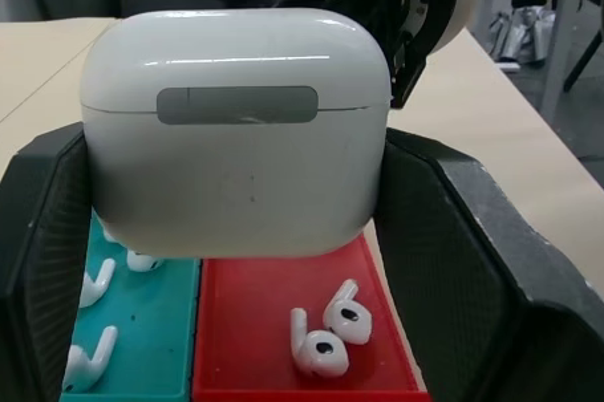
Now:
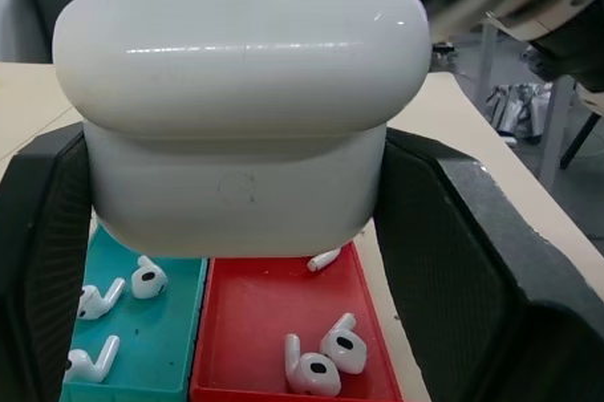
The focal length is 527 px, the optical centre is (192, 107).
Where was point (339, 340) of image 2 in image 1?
[343, 312]
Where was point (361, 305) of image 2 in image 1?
[363, 269]
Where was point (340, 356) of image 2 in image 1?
[345, 328]
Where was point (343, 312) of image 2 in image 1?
[344, 278]
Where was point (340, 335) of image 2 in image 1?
[344, 306]
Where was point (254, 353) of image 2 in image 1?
[256, 328]
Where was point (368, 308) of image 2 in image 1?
[370, 271]
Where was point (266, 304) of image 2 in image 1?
[267, 275]
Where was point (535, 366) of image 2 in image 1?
on the gripper
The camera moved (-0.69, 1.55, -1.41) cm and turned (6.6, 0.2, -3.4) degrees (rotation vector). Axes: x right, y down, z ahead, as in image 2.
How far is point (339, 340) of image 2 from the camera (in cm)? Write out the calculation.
Match in image 1: (343, 312)
Lens distortion: small
With the camera's turn undone = (343, 312) rotated by (-6.6, -0.2, 3.4) degrees = (334, 394)
Disparity in y = 394 - 340 = 54 px
Pixels from centre = 394 - 107 = 287 px
Depth = (focal length * move down - pixels from centre * move ahead) / disparity = (527 * 1.55 - 287 * (-1.41)) / 54 = (816.85 - (-404.67)) / 54 = 1221.52 / 54 = 22.6 cm
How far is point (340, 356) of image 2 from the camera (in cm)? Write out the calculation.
Match in image 1: (345, 328)
Lens distortion: small
With the camera's turn undone = (345, 328) rotated by (-6.6, -0.2, 3.4) degrees = (336, 412)
Disparity in y = 412 - 356 = 56 px
Pixels from centre = 412 - 107 = 305 px
Depth = (focal length * move down - pixels from centre * move ahead) / disparity = (527 * 1.55 - 305 * (-1.41)) / 56 = (816.85 - (-430.05)) / 56 = 1246.9 / 56 = 22.3 cm
